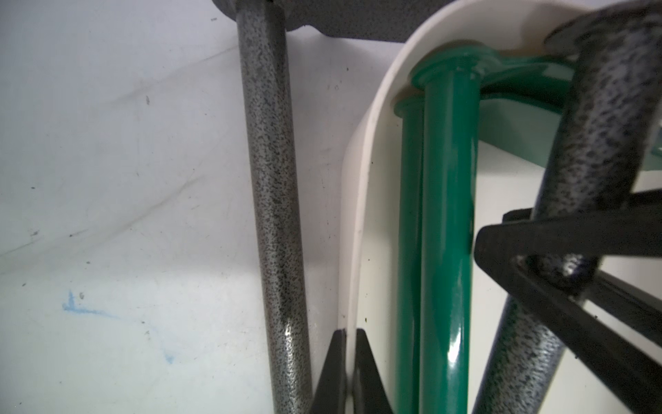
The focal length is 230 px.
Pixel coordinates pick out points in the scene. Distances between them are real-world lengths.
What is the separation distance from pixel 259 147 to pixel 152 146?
0.060m

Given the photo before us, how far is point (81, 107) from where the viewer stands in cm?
11.2

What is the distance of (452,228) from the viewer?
0.314 ft

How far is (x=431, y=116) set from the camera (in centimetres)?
9.9

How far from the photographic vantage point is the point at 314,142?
137 millimetres

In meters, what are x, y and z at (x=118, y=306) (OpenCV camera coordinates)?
(-0.118, 0.049, 0.123)

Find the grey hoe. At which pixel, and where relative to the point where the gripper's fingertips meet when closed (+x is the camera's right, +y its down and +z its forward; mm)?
(601, 108), offset (80, -79, -24)

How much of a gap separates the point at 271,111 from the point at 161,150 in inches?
2.56

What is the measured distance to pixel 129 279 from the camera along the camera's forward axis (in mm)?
123

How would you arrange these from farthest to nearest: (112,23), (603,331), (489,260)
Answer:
(112,23)
(489,260)
(603,331)

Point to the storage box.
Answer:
(361, 200)

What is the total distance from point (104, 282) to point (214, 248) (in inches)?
2.17

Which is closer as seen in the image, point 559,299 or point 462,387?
point 559,299

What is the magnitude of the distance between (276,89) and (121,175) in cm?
9.1

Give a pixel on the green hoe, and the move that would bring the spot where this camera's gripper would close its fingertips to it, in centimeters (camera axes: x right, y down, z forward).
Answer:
(447, 215), offset (4.4, -4.7, 0.1)

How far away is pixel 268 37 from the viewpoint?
0.102 m

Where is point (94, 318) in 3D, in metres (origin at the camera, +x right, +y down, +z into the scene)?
(-0.128, 0.054, 0.121)

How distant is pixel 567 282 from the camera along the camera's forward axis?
3.03 inches

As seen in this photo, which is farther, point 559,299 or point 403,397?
point 403,397

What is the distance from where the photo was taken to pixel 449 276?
0.317ft
